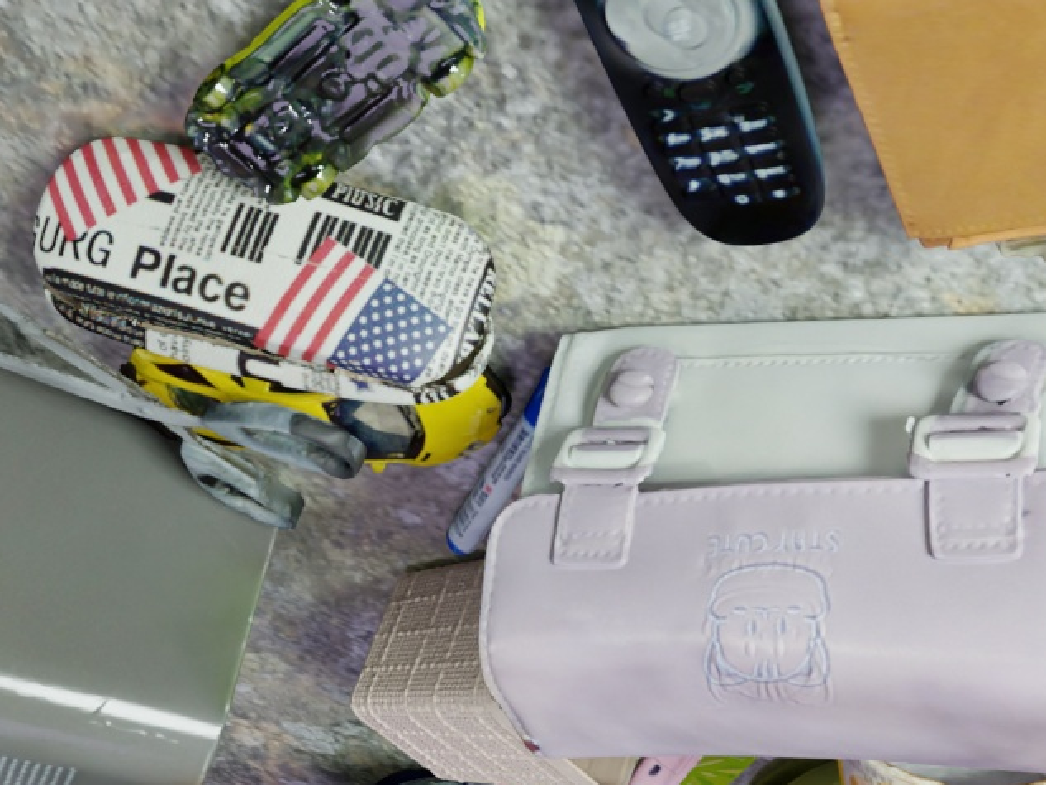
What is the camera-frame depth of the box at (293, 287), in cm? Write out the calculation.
Edge pixels: (33, 223), (489, 331)
Real size parallel to the image plane ≈ 15.9 cm
Apparent size = √((489 - 33)² + (331 - 223)²) = 469 px
Focal length ≈ 1520 px
Distance = focal length · real size / apparent size = 1520 · 15.9 / 469 = 51.5 cm
